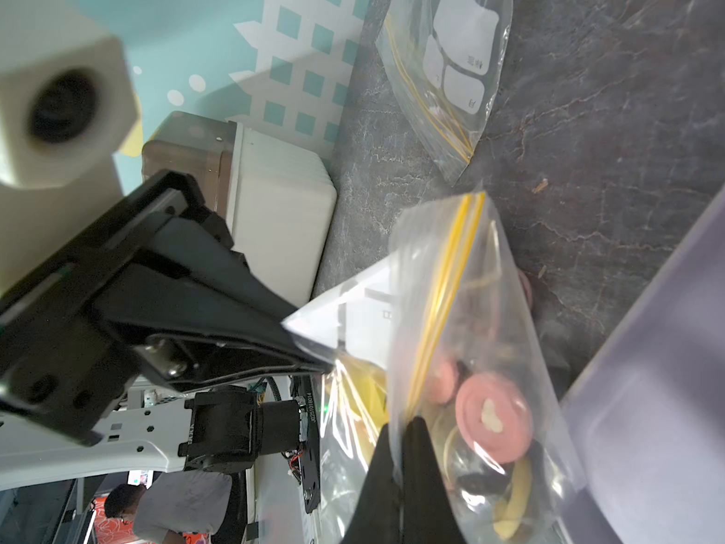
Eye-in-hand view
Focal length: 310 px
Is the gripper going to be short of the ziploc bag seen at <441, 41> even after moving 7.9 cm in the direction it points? Yes.
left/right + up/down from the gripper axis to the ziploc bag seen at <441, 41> Right by 2.3 cm, up by 11.7 cm.
